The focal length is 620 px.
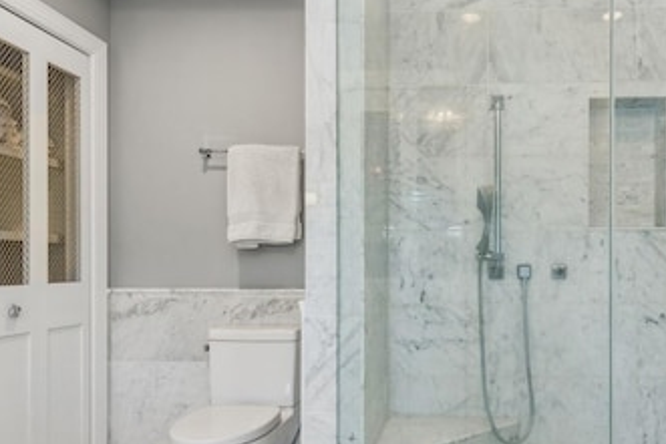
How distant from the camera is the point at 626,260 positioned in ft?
3.93

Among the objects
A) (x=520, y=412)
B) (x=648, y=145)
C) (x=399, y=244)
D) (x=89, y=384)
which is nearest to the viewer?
(x=648, y=145)

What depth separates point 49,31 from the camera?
2.81 m

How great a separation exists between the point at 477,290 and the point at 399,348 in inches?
13.4

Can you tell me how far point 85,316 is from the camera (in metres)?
2.93

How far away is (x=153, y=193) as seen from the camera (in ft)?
10.3

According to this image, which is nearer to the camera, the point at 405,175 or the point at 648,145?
the point at 648,145

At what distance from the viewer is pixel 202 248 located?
307 centimetres

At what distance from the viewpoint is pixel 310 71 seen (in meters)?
2.02

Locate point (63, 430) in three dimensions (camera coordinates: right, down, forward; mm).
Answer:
(-1114, 892, 2742)

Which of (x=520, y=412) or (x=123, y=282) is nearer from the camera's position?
(x=520, y=412)

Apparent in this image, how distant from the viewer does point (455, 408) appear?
163 cm

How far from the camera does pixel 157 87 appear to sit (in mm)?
3165

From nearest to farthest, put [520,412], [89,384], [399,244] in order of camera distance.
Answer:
[520,412] < [399,244] < [89,384]

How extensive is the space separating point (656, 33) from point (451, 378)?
1.00 meters

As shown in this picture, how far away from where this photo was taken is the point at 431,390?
1716 mm

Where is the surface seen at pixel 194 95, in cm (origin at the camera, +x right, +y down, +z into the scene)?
(-63, -58, 314)

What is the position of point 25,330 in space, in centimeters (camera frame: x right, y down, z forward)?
(-116, 43, 256)

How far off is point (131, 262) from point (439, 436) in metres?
1.96

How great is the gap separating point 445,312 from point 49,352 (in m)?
1.79

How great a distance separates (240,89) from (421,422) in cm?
194

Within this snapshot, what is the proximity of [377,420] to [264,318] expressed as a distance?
1.20m
